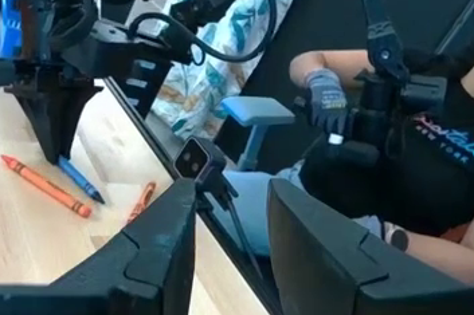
Which vertical edge of the picture, left or right, is nearest to the blue crayon seen at (66, 166)? left
If x were measured leftward from the right edge, which of the orange crayon seen at (51, 189) and the image centre would have the higher x, the object or the centre? the object
Compared with panning right, does panning the camera left carry more or less chance of the blue crayon seen at (66, 166) blocking the middle of the view? more
